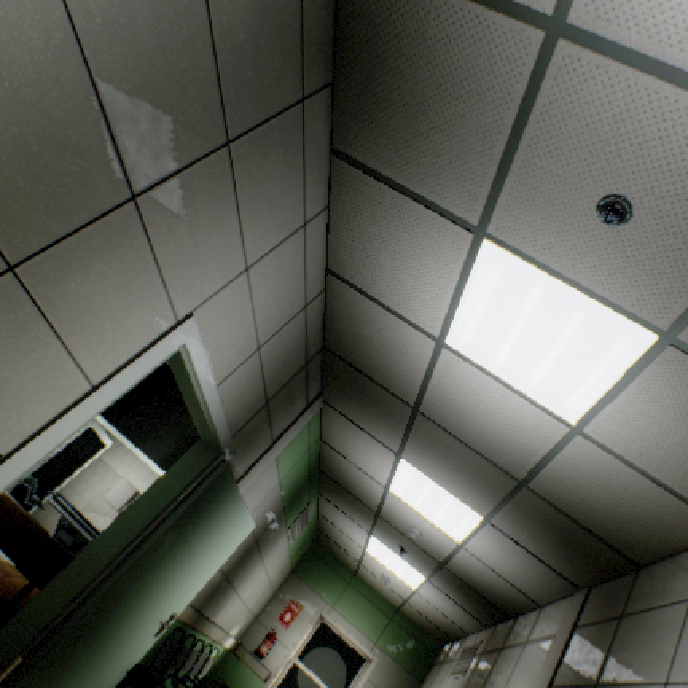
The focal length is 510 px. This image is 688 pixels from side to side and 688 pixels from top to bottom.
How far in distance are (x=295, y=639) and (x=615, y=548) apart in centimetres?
741

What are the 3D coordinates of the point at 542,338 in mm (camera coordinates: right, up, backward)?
(1105, 32, -2743)

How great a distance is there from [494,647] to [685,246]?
5.77 meters

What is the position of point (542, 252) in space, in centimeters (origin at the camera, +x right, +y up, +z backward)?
(96, 44, -237)

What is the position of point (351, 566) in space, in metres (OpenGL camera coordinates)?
(0.18, -4.20, -9.83)

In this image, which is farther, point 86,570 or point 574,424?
point 86,570

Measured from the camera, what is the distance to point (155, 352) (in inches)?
104

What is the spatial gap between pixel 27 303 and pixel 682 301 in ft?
8.46

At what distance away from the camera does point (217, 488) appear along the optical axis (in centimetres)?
412

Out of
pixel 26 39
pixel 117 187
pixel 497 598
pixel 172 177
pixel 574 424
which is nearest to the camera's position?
pixel 26 39

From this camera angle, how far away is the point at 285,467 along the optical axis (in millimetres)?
5743

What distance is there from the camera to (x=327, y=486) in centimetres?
733

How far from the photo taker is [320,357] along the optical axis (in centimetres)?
468

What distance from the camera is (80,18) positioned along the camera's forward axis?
1491 millimetres

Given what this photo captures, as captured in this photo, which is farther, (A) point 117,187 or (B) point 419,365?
(B) point 419,365

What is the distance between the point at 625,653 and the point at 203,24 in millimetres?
4045

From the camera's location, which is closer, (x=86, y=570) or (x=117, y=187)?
(x=117, y=187)

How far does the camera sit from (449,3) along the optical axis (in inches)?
74.9

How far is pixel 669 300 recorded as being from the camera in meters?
2.10

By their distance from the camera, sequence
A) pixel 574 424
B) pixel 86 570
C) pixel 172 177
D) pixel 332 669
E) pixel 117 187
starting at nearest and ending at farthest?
pixel 117 187
pixel 172 177
pixel 574 424
pixel 86 570
pixel 332 669

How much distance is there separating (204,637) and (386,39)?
749cm

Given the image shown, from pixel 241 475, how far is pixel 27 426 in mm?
2629

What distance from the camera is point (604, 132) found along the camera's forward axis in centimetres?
184
